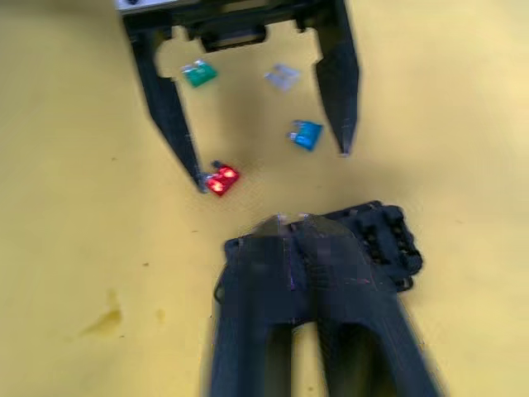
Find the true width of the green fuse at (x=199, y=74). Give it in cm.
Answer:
approx. 1.9 centimeters
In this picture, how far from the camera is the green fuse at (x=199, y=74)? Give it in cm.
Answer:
approx. 21.3 centimeters
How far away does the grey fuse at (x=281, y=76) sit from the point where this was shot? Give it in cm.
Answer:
approx. 22.2 centimeters
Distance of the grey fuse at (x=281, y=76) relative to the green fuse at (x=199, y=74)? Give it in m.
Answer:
approx. 0.056 meters
